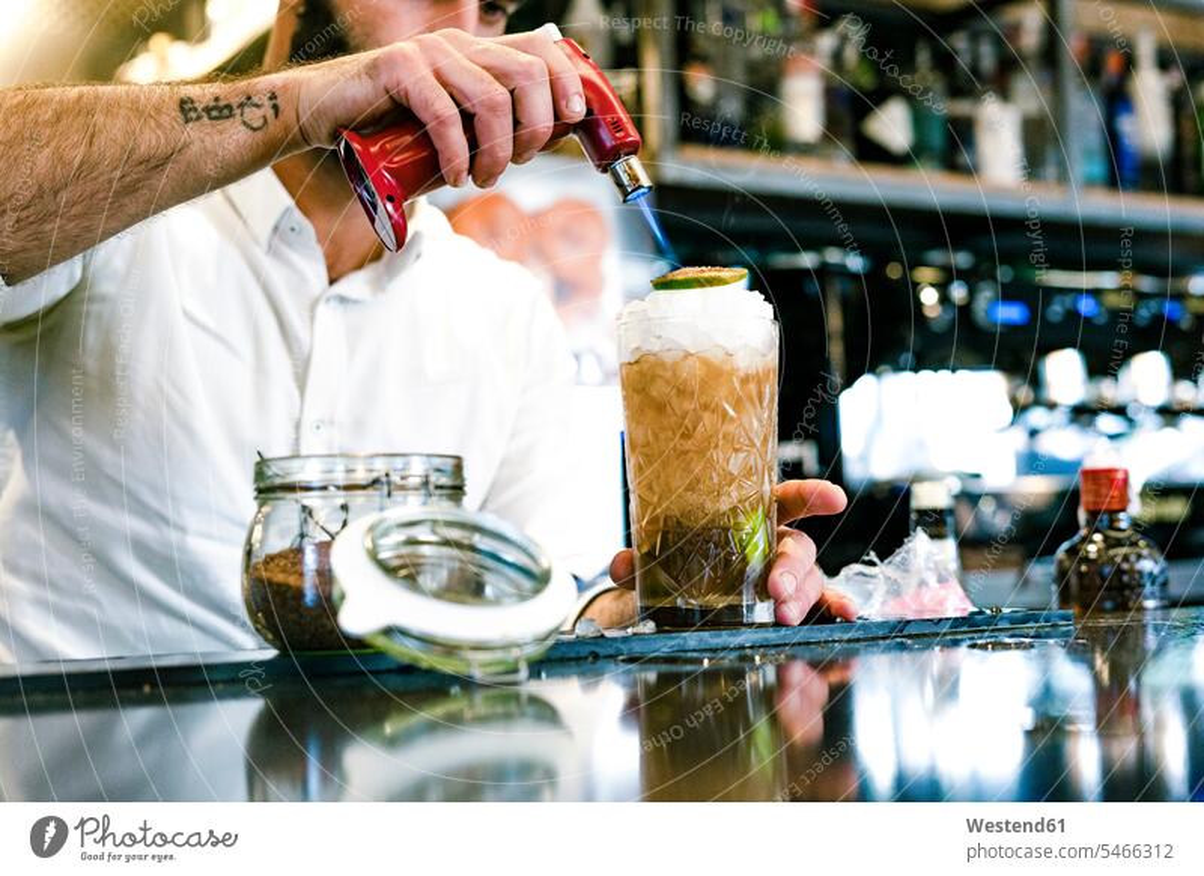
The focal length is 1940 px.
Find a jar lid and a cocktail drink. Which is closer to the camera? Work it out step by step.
Jar lid: at (449, 589), depth ~ 85.5 cm
Cocktail drink: at (700, 446), depth ~ 96.4 cm
Comparison: 85.5 < 96.4
Answer: jar lid
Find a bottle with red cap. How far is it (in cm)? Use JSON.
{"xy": [1108, 550], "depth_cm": 118.0}
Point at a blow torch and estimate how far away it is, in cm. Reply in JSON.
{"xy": [420, 172], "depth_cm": 94.7}
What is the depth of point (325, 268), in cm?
136.8
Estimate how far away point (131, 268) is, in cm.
129.9
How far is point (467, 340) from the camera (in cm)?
144.9
